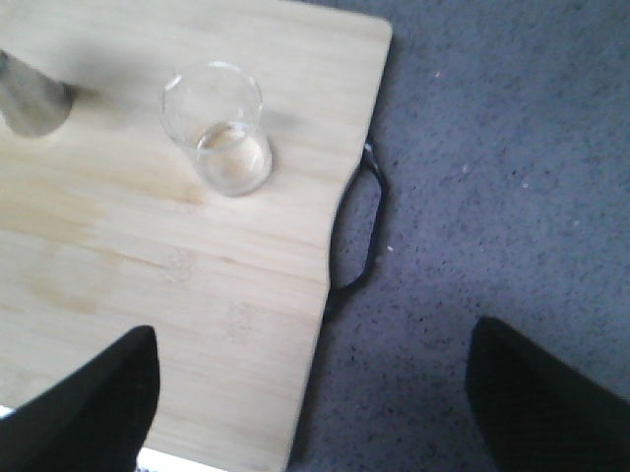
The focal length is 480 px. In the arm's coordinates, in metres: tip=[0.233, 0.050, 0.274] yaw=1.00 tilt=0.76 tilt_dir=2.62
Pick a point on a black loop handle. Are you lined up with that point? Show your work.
Black loop handle: at (359, 226)
Spot straight below the gripper: (336, 396)
Offset right in the image ≈ 0.019 m
Offset up in the image ≈ 0.096 m
Image right, in the arm's axes = (cos(yaw), sin(yaw)) = (cos(1.00), sin(1.00)) = (0.540, 0.841)
Image up, in the arm's axes = (-sin(yaw), cos(yaw)) = (-0.841, 0.540)
Move = offset right × image right + offset up × image up = 0.019 × (0.540, 0.841) + 0.096 × (-0.841, 0.540) = (-0.070, 0.068) m
Target = tip + move = (0.233, 0.050) + (-0.070, 0.068) = (0.163, 0.118) m
Length of the move = √((-0.070)² + 0.068²) = 0.098 m
Lined up (within 0.02 m)? 0.098 ≥ 0.02, so no
